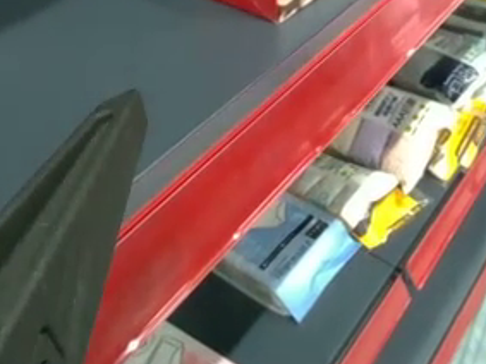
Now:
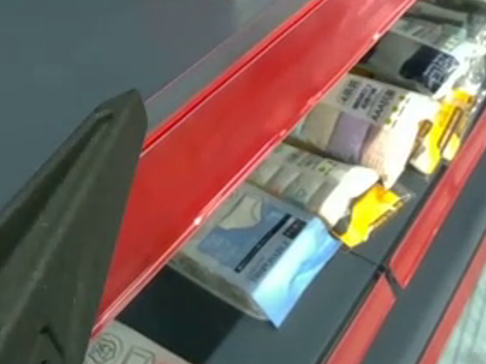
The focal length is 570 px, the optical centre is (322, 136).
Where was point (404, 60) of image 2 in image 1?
[425, 70]
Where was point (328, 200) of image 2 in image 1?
[349, 202]
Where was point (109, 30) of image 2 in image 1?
[169, 52]
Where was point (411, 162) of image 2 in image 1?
[429, 168]
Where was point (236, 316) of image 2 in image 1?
[260, 310]
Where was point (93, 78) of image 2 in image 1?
[158, 96]
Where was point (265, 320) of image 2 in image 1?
[287, 315]
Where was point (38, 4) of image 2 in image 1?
[105, 26]
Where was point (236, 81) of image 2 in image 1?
[282, 102]
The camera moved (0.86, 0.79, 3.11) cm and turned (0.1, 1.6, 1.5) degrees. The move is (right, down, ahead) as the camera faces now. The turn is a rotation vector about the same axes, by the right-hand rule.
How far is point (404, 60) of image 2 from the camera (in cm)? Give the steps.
In image 1: (425, 70)
Lens distortion: small
Without the rotation = (425, 70) rotated by (-0.1, -1.6, -1.5) degrees = (407, 69)
Shift in y = 69 - 60 = 9 px, too small to triangulate
Estimated depth ≈ 77.9 cm
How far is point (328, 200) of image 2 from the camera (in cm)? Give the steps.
In image 1: (349, 202)
Lens distortion: small
Without the rotation = (349, 202) rotated by (-0.1, -1.6, -1.5) degrees = (335, 202)
Shift in x = 335 - 328 = 7 px, too small to triangulate
Estimated depth ≈ 68.0 cm
